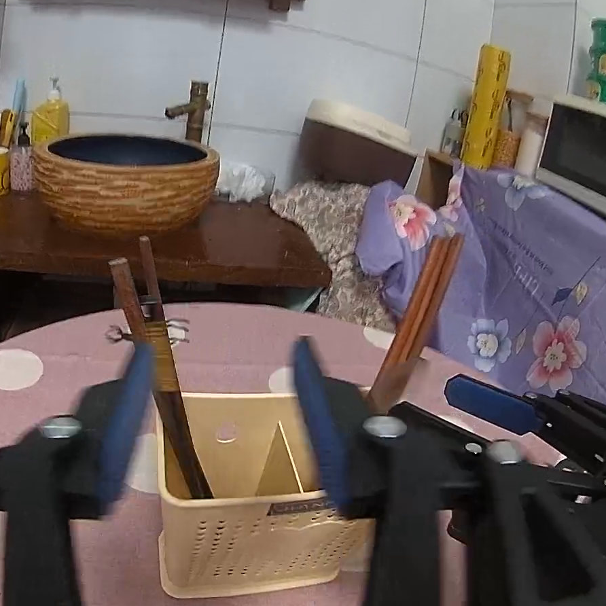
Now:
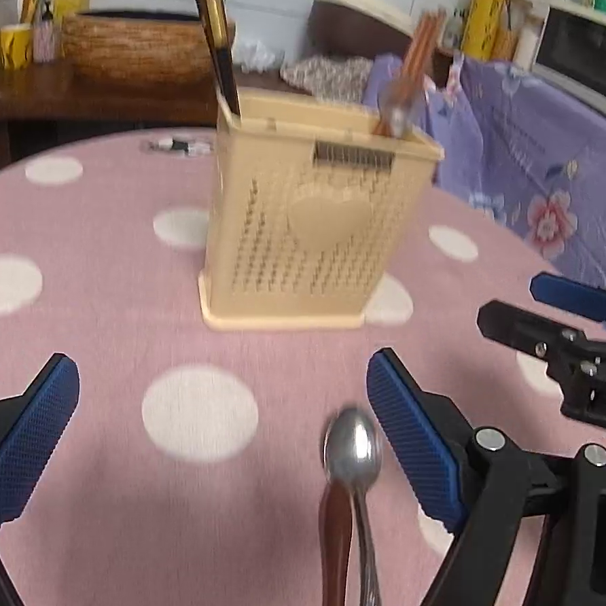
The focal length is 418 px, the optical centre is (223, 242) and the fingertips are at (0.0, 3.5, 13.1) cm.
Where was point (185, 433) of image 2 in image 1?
out of view
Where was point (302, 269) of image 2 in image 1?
[264, 561]
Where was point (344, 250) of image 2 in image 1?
[310, 546]
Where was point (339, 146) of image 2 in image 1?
[300, 501]
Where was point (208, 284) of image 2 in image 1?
[166, 554]
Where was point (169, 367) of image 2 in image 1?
out of view
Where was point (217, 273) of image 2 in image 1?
[170, 565]
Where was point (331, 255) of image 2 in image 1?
[296, 552]
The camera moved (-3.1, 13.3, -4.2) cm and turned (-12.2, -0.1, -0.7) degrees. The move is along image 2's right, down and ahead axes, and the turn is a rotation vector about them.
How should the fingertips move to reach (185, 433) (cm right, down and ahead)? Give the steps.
Match in image 1: out of view, so can't triangulate
Depth ~ 22.6 cm
Right of the camera ~ -2.2 cm
Down from the camera ~ 11.2 cm
From the fingertips = (right, down, depth) - fingertips = (-2.2, 11.2, 22.6) - (0.0, 3.5, 13.1) = (-2.2, 7.7, 9.5) cm
Would the fingertips close on that exact spot? no
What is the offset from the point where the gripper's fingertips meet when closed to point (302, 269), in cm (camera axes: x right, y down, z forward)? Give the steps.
Match in image 1: (264, 561)
Lens distortion: too large to triangulate
Depth ~ 27.9 cm
Right of the camera = (x - centre x) * depth / focal length = (302 - 223) * 27.9 / 418 = 5.3 cm
Down from the camera = (y - centre y) * depth / focal length = (269 - 242) * 27.9 / 418 = 1.8 cm
From the fingertips = (right, down, depth) - fingertips = (5.3, 1.8, 27.9) - (0.0, 3.5, 13.1) = (5.3, -1.7, 14.8) cm
Would the fingertips close on that exact spot? no
